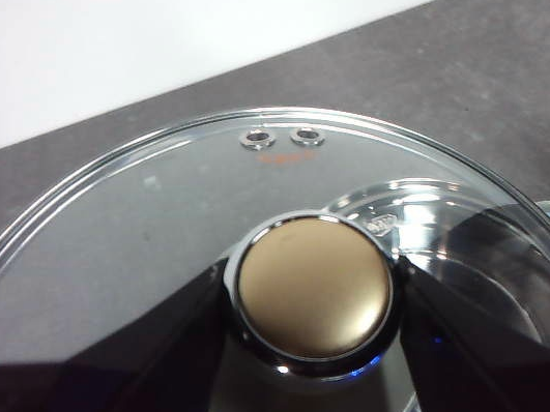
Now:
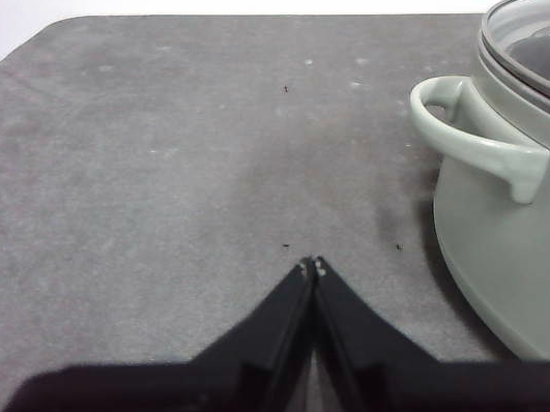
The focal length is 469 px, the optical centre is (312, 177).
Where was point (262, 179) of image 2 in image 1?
hidden
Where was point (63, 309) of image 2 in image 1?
out of view
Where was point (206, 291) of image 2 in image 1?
out of view
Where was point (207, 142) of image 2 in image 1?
hidden
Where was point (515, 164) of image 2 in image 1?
out of view
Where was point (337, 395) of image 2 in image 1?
on the gripper
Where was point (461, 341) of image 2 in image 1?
out of view
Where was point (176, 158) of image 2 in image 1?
hidden
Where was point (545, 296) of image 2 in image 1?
out of view
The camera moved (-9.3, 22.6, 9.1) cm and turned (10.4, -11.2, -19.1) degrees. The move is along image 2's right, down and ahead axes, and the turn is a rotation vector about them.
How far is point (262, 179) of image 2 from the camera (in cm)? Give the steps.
Same point in image 1: hidden, so can't triangulate
Depth: about 37.2 cm
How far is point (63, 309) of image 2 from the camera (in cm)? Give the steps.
Same point in image 1: out of view, so can't triangulate
Depth: about 26.6 cm
